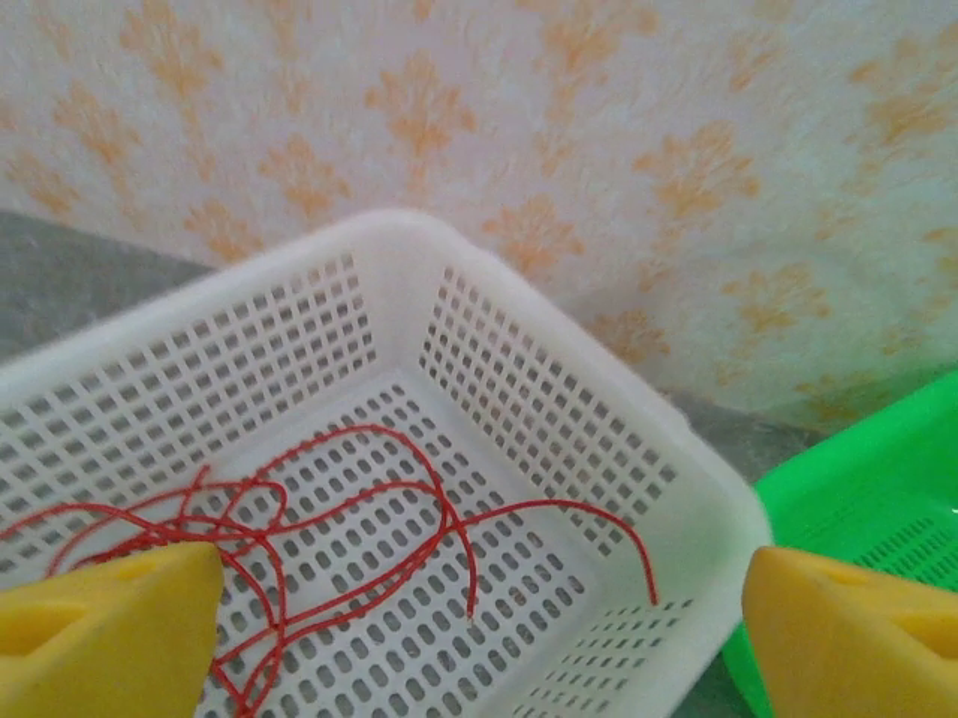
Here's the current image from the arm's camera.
Input: Looking at the picture, is the green basket at (870, 497) down or up from the white basket at (380, 320)? Just say which.
Output: down
Input: From the camera's view, to reach the white basket at (380, 320), which way must the green basket at (870, 497) travel horizontally?
Output: left
